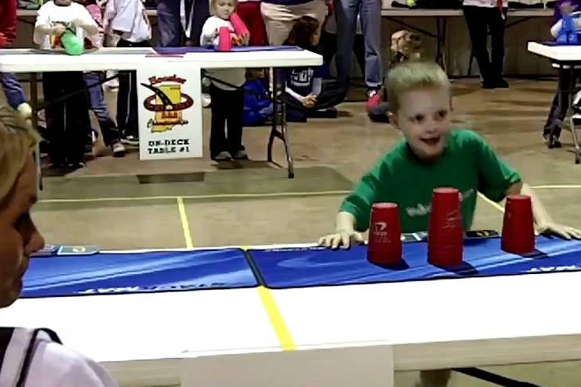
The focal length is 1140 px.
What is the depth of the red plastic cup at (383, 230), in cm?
256.6
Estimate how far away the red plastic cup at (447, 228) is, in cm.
256.2
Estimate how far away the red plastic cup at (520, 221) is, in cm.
269.3
